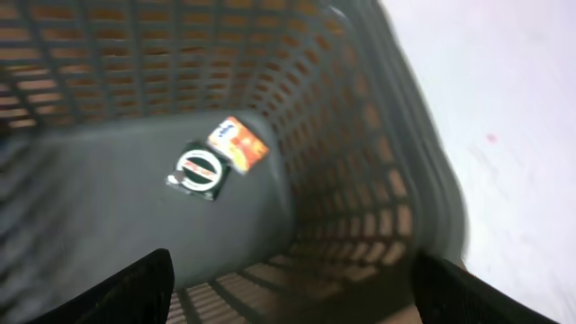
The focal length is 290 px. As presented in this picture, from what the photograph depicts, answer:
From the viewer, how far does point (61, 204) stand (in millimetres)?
340

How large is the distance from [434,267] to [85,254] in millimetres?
382

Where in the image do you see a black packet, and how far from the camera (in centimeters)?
(199, 171), 40.0 centimeters

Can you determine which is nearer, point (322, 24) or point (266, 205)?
point (322, 24)

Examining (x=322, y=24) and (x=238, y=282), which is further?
(x=238, y=282)

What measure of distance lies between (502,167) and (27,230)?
0.67 m

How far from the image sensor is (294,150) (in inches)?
16.45

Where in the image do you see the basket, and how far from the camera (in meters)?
(432, 180), 0.238 meters

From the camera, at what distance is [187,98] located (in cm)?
39.1

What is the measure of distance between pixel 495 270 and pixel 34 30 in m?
0.74

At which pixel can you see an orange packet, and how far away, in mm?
(239,144), 429 mm

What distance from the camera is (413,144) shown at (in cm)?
24.8

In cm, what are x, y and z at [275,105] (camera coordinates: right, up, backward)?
(-2.2, 8.3, -42.5)

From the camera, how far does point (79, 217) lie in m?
0.34

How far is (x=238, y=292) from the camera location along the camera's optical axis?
30.2 centimetres

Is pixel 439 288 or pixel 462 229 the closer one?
pixel 439 288

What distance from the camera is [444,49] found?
504mm

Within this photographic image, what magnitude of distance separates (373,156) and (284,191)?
18.4 centimetres

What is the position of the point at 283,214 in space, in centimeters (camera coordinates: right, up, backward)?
(-1.2, -7.7, -43.4)

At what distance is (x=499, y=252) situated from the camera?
1.756 ft
